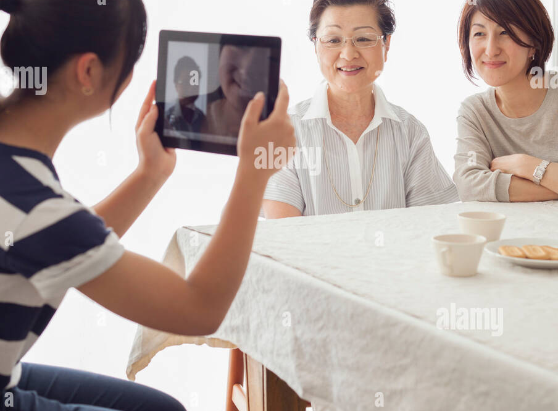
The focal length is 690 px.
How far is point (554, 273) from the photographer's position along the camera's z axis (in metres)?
0.94

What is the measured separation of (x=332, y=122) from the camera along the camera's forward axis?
1.85 metres

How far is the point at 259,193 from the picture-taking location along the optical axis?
34.6 inches

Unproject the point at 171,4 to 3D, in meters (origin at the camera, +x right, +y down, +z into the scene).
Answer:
(-0.33, -0.62, 2.11)

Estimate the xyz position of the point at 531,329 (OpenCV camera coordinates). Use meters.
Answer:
(0.27, 0.13, 0.73)

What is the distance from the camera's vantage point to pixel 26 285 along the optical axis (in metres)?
0.77

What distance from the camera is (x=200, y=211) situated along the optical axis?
7.37 ft

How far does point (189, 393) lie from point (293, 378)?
4.43 feet

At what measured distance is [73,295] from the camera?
2.08 meters

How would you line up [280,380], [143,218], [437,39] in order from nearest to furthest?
[280,380] < [143,218] < [437,39]

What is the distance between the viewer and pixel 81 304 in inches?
82.2

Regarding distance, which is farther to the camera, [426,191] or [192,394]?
[192,394]

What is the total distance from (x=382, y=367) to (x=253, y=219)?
0.78 feet

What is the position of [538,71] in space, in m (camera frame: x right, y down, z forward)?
(0.67, -0.34, 1.75)

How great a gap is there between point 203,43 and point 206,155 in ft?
4.18

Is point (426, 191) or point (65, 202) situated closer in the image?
point (65, 202)

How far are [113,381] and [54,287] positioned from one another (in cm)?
35

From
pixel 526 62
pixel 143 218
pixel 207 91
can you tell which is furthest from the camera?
pixel 143 218

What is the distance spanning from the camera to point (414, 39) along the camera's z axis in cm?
254

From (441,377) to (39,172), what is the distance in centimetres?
48

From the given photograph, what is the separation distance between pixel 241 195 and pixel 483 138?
3.44 feet

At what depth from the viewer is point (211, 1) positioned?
215 centimetres

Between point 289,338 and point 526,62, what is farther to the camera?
point 526,62
